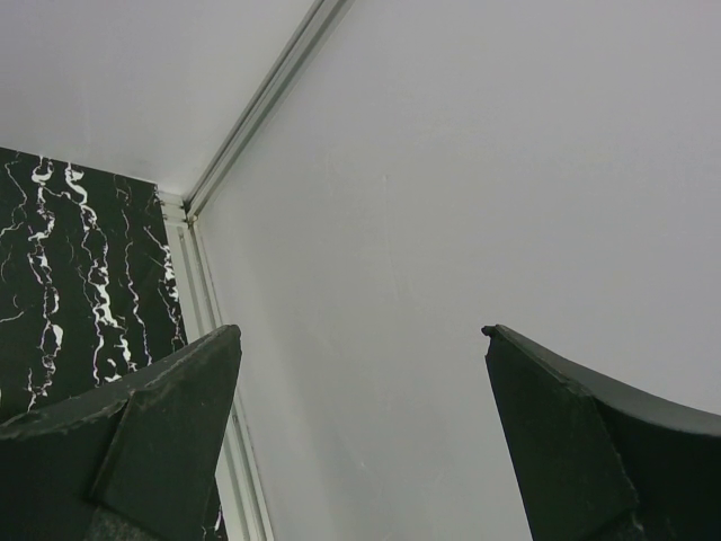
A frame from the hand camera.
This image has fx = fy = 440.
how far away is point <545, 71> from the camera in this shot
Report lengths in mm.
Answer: 379 millimeters
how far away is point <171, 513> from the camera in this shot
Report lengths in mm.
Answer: 97 millimeters
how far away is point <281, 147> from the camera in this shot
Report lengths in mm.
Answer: 628 millimeters
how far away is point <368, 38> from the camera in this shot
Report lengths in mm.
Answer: 527 millimeters
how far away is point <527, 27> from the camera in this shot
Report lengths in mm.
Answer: 394 millimeters
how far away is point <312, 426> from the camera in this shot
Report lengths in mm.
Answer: 540 millimeters
